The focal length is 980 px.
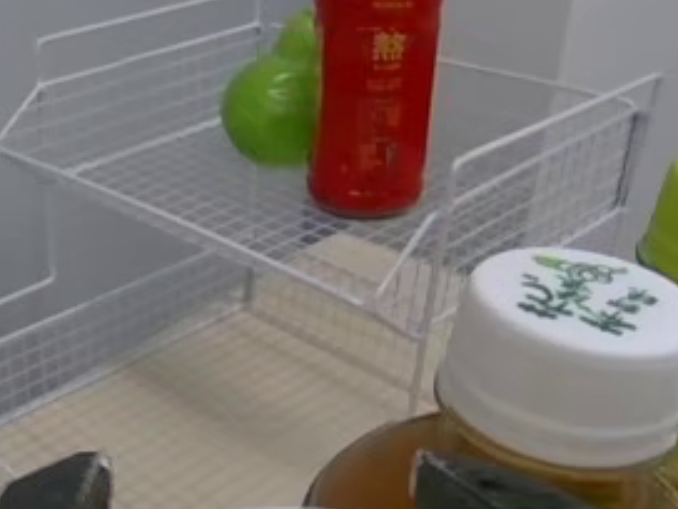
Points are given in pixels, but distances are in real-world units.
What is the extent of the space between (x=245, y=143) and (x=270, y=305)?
0.200 m

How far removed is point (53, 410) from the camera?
1.943ft

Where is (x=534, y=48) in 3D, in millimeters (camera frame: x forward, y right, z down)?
(897, 161, -170)

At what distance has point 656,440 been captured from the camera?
119 mm

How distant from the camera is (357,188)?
50.4cm

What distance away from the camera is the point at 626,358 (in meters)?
0.115

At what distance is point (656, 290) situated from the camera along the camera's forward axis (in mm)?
128

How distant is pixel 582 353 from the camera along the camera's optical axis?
115 mm

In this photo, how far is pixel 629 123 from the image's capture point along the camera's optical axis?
0.512m

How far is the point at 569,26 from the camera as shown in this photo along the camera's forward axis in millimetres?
872

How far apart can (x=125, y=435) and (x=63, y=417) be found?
0.147 feet

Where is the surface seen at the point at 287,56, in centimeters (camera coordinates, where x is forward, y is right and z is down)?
(54.6, -2.9, -10.5)

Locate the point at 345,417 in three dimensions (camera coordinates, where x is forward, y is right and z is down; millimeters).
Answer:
(610, 4, 101)

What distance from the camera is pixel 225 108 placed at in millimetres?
560
